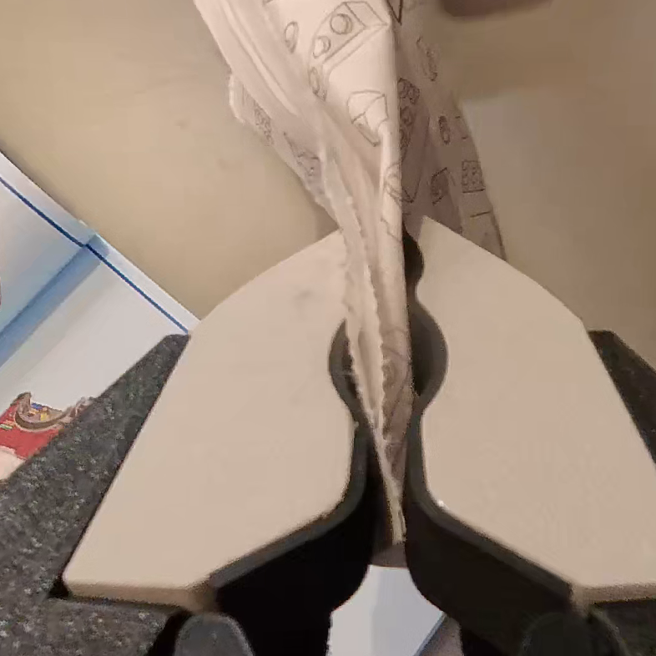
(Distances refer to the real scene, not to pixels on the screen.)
how far point (638, 592) from point (78, 3) -> 35.2 cm
Tell me how far into the scene point (226, 97) sits, measured from the camera. -> 28.2 cm
Using depth, how far is point (92, 613) from point (153, 294)? -> 19.7 cm
please estimate depth for point (92, 613) -> 6.6 cm
Quick one: depth of point (78, 3)? -> 32.5 cm
Say the depth of point (638, 592). -> 6.3 cm
How far does point (153, 294) lie from the point of view of this shot? -> 25.5 cm
Estimate how far from the lens point (483, 587) is. -> 7.0 cm
